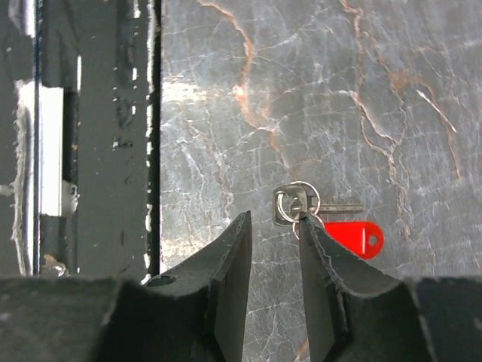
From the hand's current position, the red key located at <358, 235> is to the right.
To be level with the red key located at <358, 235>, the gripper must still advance 12 millimetres.
